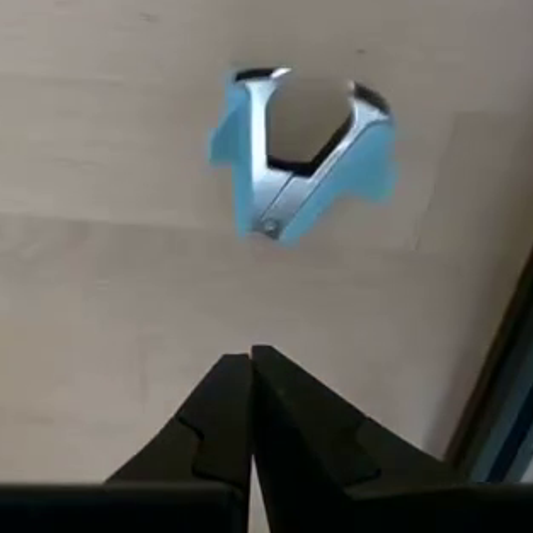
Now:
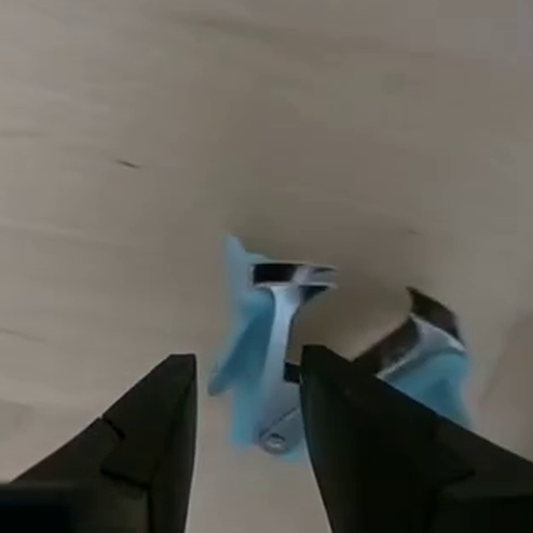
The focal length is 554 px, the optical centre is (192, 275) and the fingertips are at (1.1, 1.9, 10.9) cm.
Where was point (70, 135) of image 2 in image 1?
out of view
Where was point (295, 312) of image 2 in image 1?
[266, 97]
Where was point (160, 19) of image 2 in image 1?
out of view
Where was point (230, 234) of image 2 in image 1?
[227, 63]
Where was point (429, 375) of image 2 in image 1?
[366, 145]
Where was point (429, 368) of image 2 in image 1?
[365, 139]
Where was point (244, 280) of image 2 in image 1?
[229, 85]
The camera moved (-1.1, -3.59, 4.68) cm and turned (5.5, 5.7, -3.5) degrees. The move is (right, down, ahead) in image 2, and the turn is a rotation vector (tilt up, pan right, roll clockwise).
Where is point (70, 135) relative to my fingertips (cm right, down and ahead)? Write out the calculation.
Same point in image 1: out of view, so can't triangulate
Estimated depth ≈ 11.2 cm
Right of the camera = (x - centre x) * depth / focal length = (70 - 192) * 11.2 / 554 = -2.5 cm
Down from the camera = (y - centre y) * depth / focal length = (135 - 275) * 11.2 / 554 = -2.8 cm
Offset = (right, down, depth) - fingertips = (-2.5, -2.8, 11.2) - (1.1, 1.9, 10.9) = (-3.6, -4.7, 0.3) cm
Is that point where the fingertips would close? no
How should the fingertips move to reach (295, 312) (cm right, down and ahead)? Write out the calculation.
Same point in image 1: (266, 97)
Lens distortion: small
Without the rotation = (266, 97) rotated by (-5.5, -5.7, 3.5) degrees = (218, 158)
Shift in y = 158 - 312 = -154 px
Pixels from centre = 158 - 275 = -117 px
Depth = (focal length * move down - pixels from centre * move ahead) / shift = (554 * (-3.59) - (-117) * 4.68) / (-154) = (-1988.86 - (-547.56)) / (-154) = -1441.3 / (-154) = 9.4 cm
Right of the camera = (x - centre x) * depth / focal length = (295 - 192) * 9.4 / 554 = 1.7 cm
Down from the camera = (y - centre y) * depth / focal length = (312 - 275) * 9.4 / 554 = 0.6 cm
Offset = (right, down, depth) - fingertips = (1.7, 0.6, 9.4) - (1.1, 1.9, 10.9) = (0.6, -1.3, -1.5) cm
Is that point where the fingertips would close? maybe
